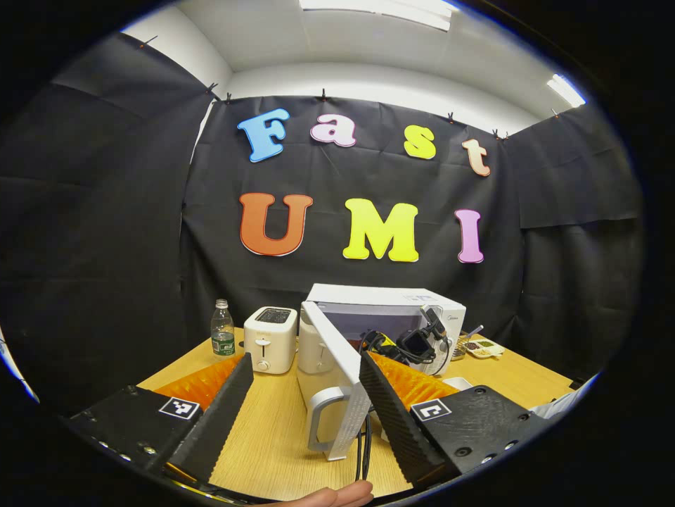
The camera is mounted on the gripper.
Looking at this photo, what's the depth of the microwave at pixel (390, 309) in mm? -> 498 millimetres
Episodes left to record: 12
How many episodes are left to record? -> There are 12 episodes left to record.
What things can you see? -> I can see a microwave with its door open, a white toaster, a plastic bottle, colourful letters on a black curtain, two gripper jaws and part of a hand.
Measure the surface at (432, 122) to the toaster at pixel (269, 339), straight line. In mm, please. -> 1390 millimetres
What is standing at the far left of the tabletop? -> It is a clear plastic bottle with a green label.
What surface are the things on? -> They are on a light wooden table.
